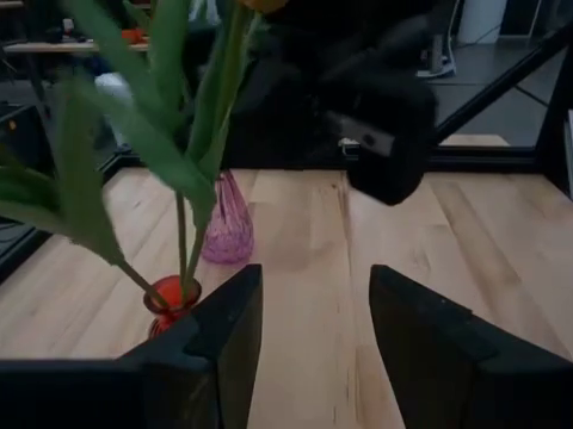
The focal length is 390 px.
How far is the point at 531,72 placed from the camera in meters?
0.56

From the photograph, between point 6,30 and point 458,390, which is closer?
point 458,390

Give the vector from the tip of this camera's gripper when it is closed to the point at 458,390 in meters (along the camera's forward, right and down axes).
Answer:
(-0.047, 0.018, 0.009)

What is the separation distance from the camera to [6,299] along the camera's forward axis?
40.9 centimetres

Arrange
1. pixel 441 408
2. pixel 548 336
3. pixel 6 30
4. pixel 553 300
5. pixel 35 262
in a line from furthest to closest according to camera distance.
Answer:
pixel 6 30 > pixel 35 262 > pixel 553 300 > pixel 548 336 > pixel 441 408

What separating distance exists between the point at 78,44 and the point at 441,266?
305.2cm

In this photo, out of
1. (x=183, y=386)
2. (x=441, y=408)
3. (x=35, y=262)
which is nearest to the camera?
(x=183, y=386)

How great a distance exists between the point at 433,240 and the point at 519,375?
1.533 ft

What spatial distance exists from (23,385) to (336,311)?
37.0 cm

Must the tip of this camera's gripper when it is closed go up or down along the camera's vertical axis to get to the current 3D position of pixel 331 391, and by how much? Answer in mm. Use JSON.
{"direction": "down", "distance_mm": 124}

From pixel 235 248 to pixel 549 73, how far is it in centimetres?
52.5

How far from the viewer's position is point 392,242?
1.593 ft

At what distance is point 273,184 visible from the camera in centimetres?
62.8

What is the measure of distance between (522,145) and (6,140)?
2.28 metres

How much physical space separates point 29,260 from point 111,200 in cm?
15.2

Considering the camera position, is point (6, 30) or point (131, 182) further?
point (6, 30)

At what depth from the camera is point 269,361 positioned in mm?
338

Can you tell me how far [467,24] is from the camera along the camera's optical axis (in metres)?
4.69

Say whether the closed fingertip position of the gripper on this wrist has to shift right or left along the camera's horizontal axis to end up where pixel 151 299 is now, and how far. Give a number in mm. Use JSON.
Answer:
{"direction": "left", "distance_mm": 101}

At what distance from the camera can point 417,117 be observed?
6.50 inches

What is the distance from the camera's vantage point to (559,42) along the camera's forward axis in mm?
542

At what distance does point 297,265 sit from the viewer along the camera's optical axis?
45.2 centimetres

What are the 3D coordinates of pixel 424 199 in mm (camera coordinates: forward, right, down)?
(577, 206, -22)

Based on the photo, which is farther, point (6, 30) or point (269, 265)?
point (6, 30)

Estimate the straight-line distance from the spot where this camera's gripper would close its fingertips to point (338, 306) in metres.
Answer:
0.29

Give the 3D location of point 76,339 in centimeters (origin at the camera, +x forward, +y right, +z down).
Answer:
(36.2, -19.8, 11.8)

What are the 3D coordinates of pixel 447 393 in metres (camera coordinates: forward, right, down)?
(0.066, 0.028, 0.031)
